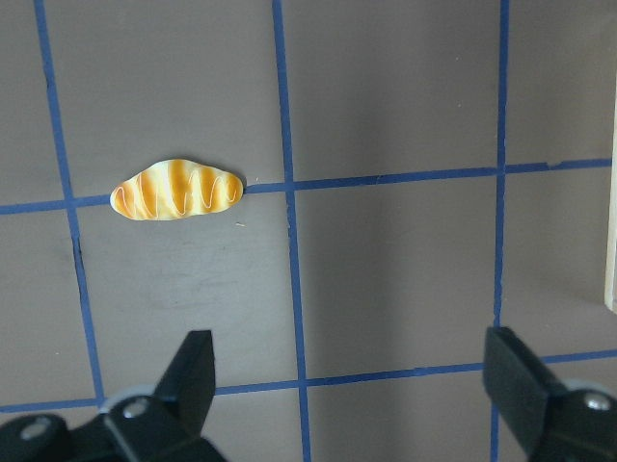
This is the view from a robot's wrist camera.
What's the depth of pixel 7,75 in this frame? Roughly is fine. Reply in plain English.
Roughly 0.46 meters.
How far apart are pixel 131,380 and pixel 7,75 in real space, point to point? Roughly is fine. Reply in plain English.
Just about 0.36 meters.
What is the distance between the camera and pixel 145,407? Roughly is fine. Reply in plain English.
It's 0.10 meters away.
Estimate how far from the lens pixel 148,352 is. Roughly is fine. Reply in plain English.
Close to 0.52 meters.
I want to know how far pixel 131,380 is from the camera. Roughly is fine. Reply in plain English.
It's roughly 0.53 meters from the lens.
